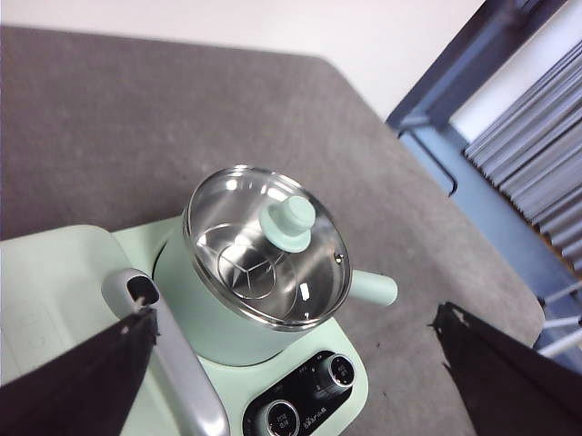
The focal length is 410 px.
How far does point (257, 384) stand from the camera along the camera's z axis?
363 millimetres

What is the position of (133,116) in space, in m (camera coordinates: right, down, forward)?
(-0.221, -0.137, 0.558)

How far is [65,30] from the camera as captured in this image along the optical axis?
1.943 feet

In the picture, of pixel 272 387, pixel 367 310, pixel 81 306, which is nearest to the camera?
pixel 81 306

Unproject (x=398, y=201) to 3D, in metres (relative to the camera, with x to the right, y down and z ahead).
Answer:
(0.195, -0.034, 0.799)

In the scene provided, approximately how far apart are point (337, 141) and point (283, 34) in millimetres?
275

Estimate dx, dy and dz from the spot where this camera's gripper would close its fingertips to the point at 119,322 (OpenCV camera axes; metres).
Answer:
(-0.048, -0.002, -0.014)

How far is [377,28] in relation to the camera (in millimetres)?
1082

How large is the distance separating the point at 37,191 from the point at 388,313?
0.461 meters

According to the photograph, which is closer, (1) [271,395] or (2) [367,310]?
(1) [271,395]

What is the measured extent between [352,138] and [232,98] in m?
0.270

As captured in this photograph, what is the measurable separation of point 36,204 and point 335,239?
11.73 inches

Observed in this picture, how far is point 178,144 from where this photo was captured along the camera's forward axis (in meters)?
0.571

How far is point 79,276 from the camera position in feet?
1.001

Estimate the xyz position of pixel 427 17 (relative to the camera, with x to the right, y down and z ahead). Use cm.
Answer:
(36.8, -57.0, 117.6)

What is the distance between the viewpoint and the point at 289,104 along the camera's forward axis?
2.635 feet

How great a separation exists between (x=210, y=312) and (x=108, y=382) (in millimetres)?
217

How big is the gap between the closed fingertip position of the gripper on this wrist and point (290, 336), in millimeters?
212

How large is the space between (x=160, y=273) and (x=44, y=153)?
22.0cm

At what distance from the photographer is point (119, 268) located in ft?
1.065

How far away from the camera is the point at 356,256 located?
24.89 inches

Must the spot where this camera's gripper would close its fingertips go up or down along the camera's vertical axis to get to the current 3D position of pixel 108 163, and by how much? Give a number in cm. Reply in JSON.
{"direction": "up", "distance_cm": 9.4}

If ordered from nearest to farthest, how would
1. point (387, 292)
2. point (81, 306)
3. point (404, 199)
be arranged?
point (81, 306), point (387, 292), point (404, 199)

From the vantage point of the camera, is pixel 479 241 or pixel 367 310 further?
pixel 479 241

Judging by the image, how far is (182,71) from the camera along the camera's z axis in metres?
0.682

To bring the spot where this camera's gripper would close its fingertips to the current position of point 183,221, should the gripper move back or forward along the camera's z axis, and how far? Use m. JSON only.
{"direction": "forward", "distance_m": 0.194}

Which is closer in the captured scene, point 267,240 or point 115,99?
point 267,240
